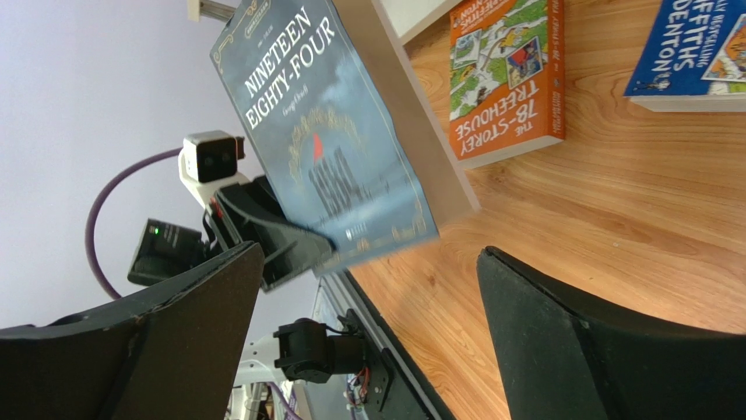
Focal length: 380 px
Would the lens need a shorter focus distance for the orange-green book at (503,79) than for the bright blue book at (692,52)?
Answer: No.
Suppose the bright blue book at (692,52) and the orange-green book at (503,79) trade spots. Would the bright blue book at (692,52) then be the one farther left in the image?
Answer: Yes.
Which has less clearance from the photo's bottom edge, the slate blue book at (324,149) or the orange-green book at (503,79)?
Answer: The slate blue book.
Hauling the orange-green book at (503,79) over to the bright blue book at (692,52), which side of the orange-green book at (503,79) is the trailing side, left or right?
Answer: Left.
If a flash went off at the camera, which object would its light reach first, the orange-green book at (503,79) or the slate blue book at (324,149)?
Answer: The slate blue book.
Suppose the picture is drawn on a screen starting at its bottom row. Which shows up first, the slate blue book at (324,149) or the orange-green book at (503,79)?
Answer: The slate blue book.
